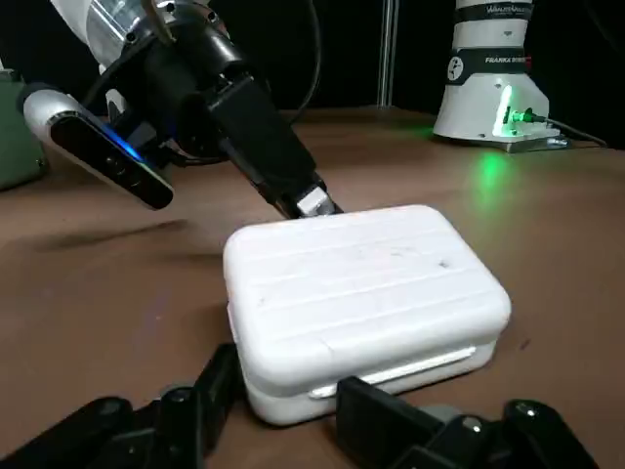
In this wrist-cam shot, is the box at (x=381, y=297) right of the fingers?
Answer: Yes.
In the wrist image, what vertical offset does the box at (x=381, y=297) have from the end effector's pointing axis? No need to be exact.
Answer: 3 centimeters up.
